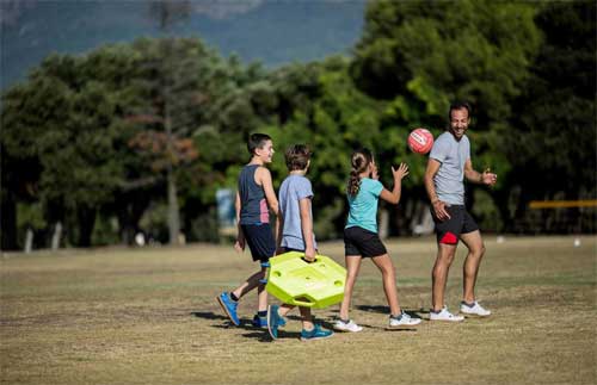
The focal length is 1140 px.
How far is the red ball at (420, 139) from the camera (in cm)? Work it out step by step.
Edge pixels: (407, 141), (434, 141)
Physical size ~ 31.3 cm
Apparent size = 434 - 407 = 27 px
Distance from the camera = focal length * physical size / apparent size = 1140 * 31.3 / 27 = 1321.6 cm
